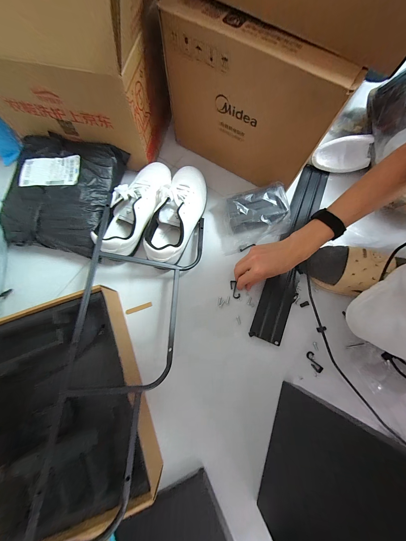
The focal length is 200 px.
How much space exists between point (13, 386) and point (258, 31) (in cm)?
72.5

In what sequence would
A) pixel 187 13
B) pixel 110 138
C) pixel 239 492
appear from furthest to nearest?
pixel 110 138 → pixel 239 492 → pixel 187 13

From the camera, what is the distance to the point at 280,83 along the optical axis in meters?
0.329

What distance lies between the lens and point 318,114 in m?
0.333

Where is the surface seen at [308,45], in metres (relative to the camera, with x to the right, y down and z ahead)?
(0.158, -0.339, 0.302)

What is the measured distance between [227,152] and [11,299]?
2.025 feet

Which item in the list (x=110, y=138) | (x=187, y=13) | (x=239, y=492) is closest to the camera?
(x=187, y=13)

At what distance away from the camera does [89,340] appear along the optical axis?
423 mm

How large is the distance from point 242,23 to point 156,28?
187 mm

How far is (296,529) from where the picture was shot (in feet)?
0.996

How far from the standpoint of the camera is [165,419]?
17.55 inches

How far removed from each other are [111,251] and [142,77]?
13.92 inches

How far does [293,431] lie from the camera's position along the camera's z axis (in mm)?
403

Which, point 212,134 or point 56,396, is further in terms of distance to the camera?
point 212,134

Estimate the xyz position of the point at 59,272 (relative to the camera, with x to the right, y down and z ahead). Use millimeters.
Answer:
(-349, 3, 480)

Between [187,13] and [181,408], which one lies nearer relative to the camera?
[187,13]

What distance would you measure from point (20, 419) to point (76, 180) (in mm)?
478

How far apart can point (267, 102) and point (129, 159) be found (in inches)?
13.13

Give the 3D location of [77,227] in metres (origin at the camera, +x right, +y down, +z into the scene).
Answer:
(-0.275, -0.095, 0.435)

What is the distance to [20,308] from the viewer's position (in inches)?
17.80

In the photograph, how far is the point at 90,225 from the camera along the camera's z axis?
444 millimetres

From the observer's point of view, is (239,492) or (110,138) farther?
(110,138)

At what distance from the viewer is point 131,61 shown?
0.357 m
